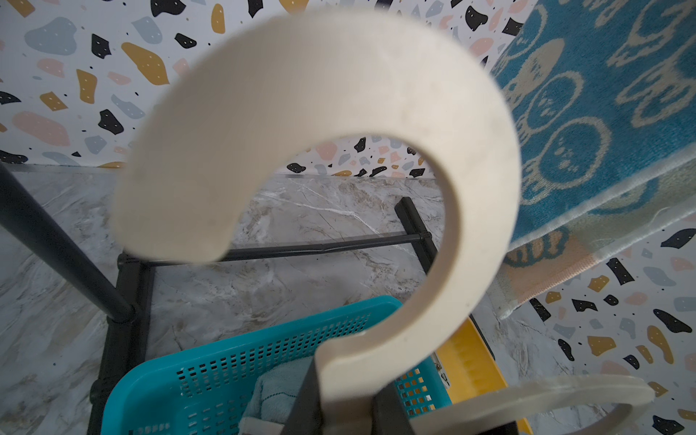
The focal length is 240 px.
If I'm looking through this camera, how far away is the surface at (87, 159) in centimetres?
41.9 cm
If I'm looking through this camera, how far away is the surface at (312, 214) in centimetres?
55.5 cm
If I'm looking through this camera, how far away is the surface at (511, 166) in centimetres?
4.9 cm
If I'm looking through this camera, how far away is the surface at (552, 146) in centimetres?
19.9 cm
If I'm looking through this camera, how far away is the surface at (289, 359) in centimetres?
34.3 cm
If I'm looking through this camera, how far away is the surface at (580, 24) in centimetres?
20.6 cm
